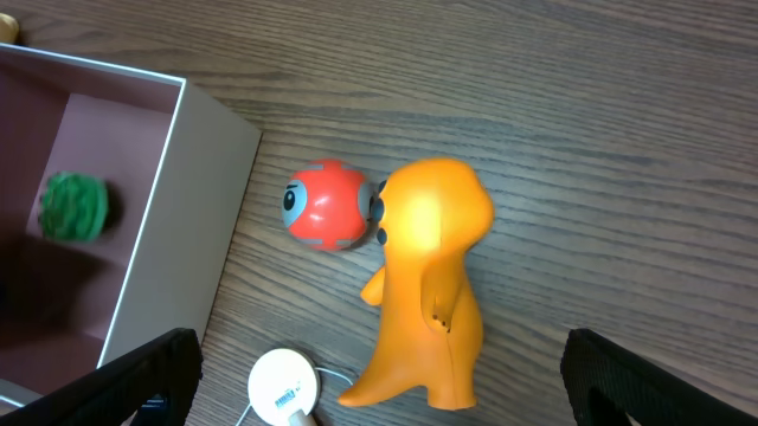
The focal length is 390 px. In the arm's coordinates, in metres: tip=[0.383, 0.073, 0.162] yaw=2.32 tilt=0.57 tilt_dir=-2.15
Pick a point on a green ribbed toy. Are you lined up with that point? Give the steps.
Green ribbed toy: at (75, 197)
Where the gripper would land: (407, 303)
Offset right in the image ≈ -0.244 m
Offset up in the image ≈ 0.065 m
Image right, in the arm's axes = (cos(yaw), sin(yaw)) = (cos(2.32), sin(2.32)) = (-0.681, 0.732)
Image up, in the arm's axes = (-sin(yaw), cos(yaw)) = (-0.732, -0.681)
Move = offset right · image right + offset up · image up = -0.244 · (-0.681, 0.732) + 0.065 · (-0.732, -0.681) = (0.119, -0.223) m
Goal = tip + move = (0.383, 0.073) + (0.119, -0.223) = (0.502, -0.150) m
Length of the move = √(0.119² + (-0.223)²) = 0.253 m
Lined up (within 0.02 m)? 0.253 ≥ 0.02, so no
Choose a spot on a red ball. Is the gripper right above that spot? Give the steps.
Red ball: at (327, 193)
Where the gripper would land: (407, 303)
Offset right in the image ≈ -0.047 m
Offset up in the image ≈ 0.061 m
Image right, in the arm's axes = (cos(yaw), sin(yaw)) = (cos(2.32), sin(2.32)) = (-0.681, 0.732)
Image up, in the arm's axes = (-sin(yaw), cos(yaw)) = (-0.732, -0.681)
Move = offset right · image right + offset up · image up = -0.047 · (-0.681, 0.732) + 0.061 · (-0.732, -0.681) = (-0.013, -0.076) m
Goal = tip + move = (0.383, 0.073) + (-0.013, -0.076) = (0.370, -0.003) m
Length of the move = √((-0.013)² + (-0.076)²) = 0.077 m
Lined up (within 0.02 m)? 0.077 ≥ 0.02, so no
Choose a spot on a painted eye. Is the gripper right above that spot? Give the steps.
Painted eye: at (296, 194)
Where the gripper would land: (407, 303)
Offset right in the image ≈ -0.067 m
Offset up in the image ≈ 0.061 m
Image right, in the arm's axes = (cos(yaw), sin(yaw)) = (cos(2.32), sin(2.32)) = (-0.681, 0.732)
Image up, in the arm's axes = (-sin(yaw), cos(yaw)) = (-0.732, -0.681)
Move = offset right · image right + offset up · image up = -0.067 · (-0.681, 0.732) + 0.061 · (-0.732, -0.681) = (0.001, -0.091) m
Goal = tip + move = (0.383, 0.073) + (0.001, -0.091) = (0.384, -0.018) m
Length of the move = √(0.001² + (-0.091)²) = 0.091 m
Lined up (within 0.02 m)? 0.091 ≥ 0.02, so no
